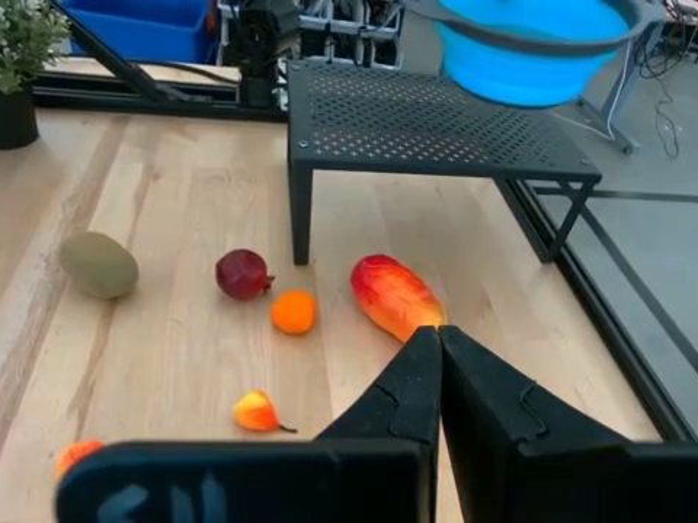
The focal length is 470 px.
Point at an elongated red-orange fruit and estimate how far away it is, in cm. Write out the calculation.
Location: (397, 302)
Edges: (373, 321), (417, 276)
Size in the image = sqrt((417 - 373)^2 + (321 - 276)^2) = 63 px
Actual size: about 6.0 cm
Depth = focal length * actual size / size in the image = 470 * 6.0 / 63 = 44.8 cm
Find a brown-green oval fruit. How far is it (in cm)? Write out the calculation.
Location: (98, 262)
Edges: (65, 243), (132, 288)
Size in the image = sqrt((132 - 65)^2 + (288 - 243)^2) = 81 px
Actual size: about 6.8 cm
Depth = focal length * actual size / size in the image = 470 * 6.8 / 81 = 39.5 cm
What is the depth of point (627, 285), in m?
1.971
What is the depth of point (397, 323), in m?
0.436
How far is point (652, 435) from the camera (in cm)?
43.3
